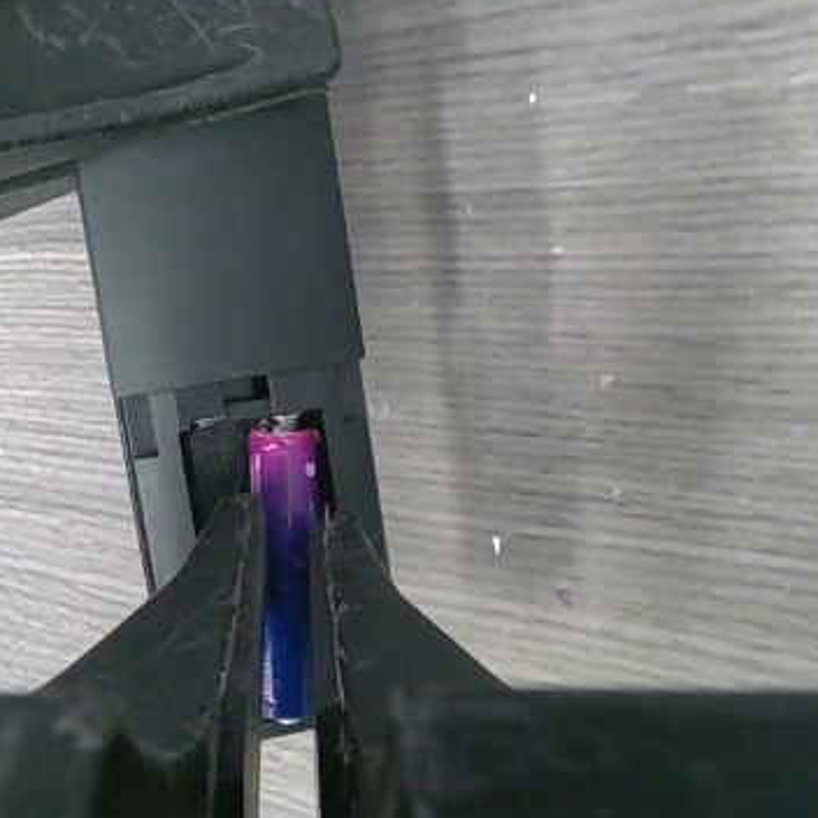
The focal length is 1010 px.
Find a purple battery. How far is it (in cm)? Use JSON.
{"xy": [282, 442], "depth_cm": 14.3}
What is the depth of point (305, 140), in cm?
14.5
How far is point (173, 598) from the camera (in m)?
0.106
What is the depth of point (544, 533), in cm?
17.8
